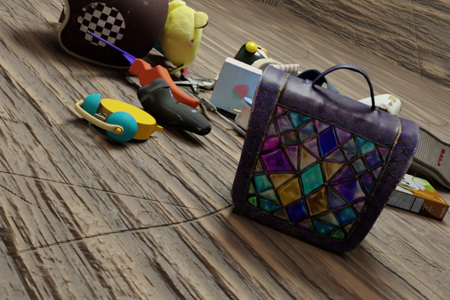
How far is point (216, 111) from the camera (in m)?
1.005
